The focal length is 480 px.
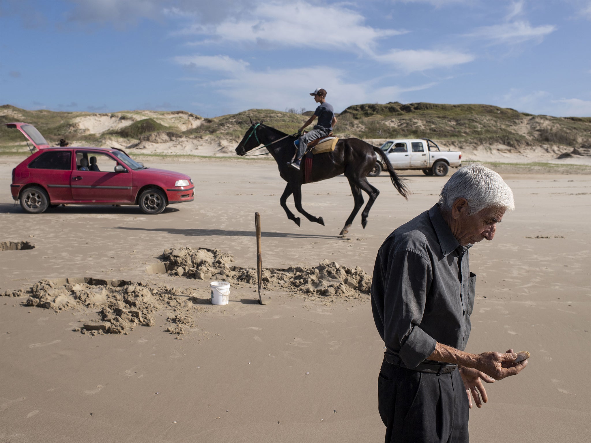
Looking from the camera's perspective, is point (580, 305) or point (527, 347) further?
point (580, 305)

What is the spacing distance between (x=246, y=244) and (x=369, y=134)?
41.1m

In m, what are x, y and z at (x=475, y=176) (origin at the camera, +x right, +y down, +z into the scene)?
(0.81, -0.20, 2.17)

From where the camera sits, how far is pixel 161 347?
4.73 meters

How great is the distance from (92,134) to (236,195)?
46.1 metres

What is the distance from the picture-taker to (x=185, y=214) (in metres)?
12.9

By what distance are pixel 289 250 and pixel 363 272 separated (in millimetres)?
2308

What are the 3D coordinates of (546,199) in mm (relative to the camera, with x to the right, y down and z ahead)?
(8499, -756, 16375)

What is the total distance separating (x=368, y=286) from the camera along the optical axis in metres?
6.52

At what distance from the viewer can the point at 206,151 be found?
43625 millimetres

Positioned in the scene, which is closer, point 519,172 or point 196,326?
point 196,326

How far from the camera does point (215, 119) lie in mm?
69062

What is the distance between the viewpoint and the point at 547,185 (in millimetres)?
21406

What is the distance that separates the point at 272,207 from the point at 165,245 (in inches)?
212

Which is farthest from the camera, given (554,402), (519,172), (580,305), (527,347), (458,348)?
(519,172)

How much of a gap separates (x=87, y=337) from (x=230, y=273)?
2569 millimetres

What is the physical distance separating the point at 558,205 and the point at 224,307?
12706 millimetres

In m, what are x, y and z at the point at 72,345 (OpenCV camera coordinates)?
(-2.18, 1.21, 4.74)

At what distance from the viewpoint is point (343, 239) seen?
9.86 m

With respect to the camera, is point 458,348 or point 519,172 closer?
point 458,348

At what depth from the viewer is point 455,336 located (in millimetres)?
2236

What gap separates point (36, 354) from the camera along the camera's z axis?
4.54m

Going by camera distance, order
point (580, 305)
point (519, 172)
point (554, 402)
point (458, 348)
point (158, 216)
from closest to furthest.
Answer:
point (458, 348) < point (554, 402) < point (580, 305) < point (158, 216) < point (519, 172)
